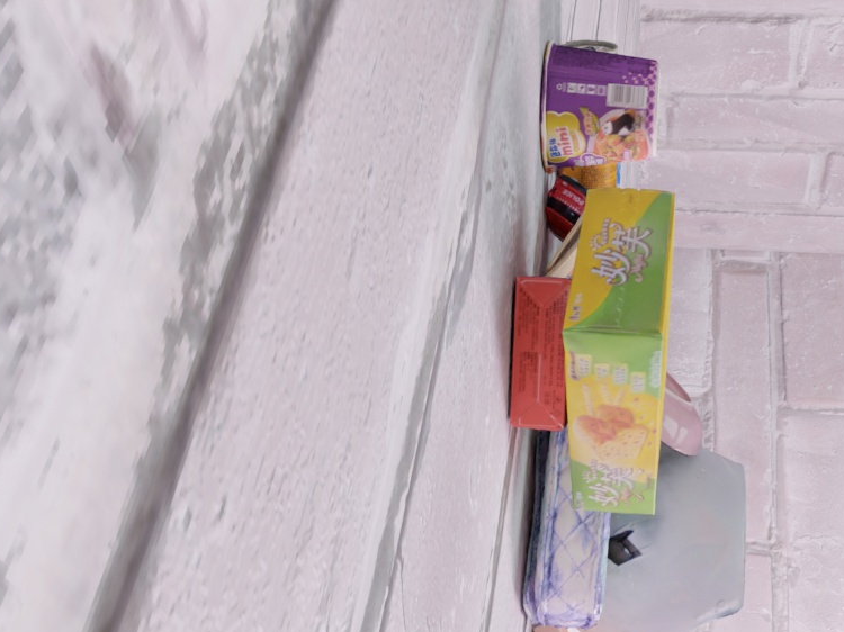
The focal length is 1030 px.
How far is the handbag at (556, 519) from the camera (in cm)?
94.5
